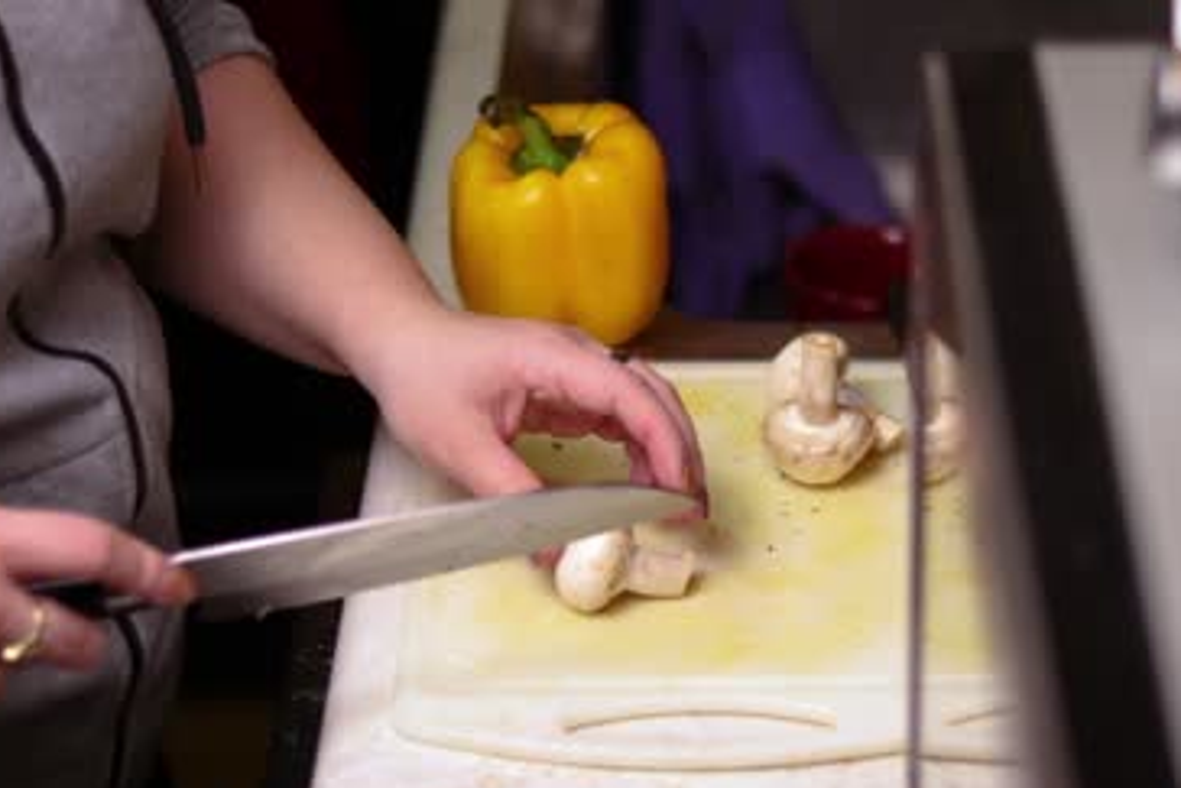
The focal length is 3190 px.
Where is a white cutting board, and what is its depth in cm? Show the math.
Position in the image: (731, 633)
Edges: (400, 679), (971, 575)
Apparent span = √((971 - 400)² + (679 - 575)²) = 580 px
Real span ≈ 21.0 cm
Depth = focal length · real span / apparent span = 3190 · 21.0 / 580 = 115.5 cm
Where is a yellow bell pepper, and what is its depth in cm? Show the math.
Position in the image: (562, 215)
Edges: (491, 98), (631, 335)
Apparent span = √((631 - 491)² + (335 - 98)²) = 275 px
Real span ≈ 11.3 cm
Depth = focal length · real span / apparent span = 3190 · 11.3 / 275 = 131.1 cm
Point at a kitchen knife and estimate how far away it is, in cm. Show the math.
Position in the image: (381, 549)
Edges: (30, 588), (686, 497)
Apparent span = √((686 - 30)² + (588 - 497)²) = 662 px
Real span ≈ 23.2 cm
Depth = focal length · real span / apparent span = 3190 · 23.2 / 662 = 111.8 cm
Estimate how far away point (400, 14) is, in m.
1.914
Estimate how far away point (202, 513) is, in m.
1.928
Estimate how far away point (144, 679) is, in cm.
123.2
